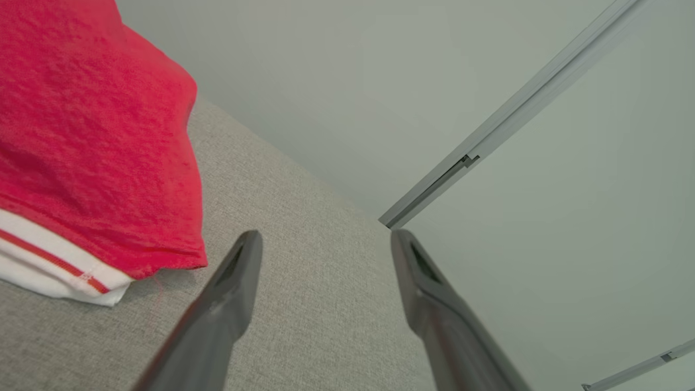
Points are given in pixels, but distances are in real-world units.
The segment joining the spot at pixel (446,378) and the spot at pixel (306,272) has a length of 21 cm.
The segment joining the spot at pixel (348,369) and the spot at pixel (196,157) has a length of 21 cm.
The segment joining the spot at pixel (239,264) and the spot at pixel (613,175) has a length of 86 cm.
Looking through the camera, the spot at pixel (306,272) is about 27 cm away.
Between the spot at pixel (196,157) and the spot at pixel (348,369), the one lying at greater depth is the spot at pixel (196,157).
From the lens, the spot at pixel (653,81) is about 60 cm away.
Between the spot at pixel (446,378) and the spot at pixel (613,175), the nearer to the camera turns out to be the spot at pixel (446,378).
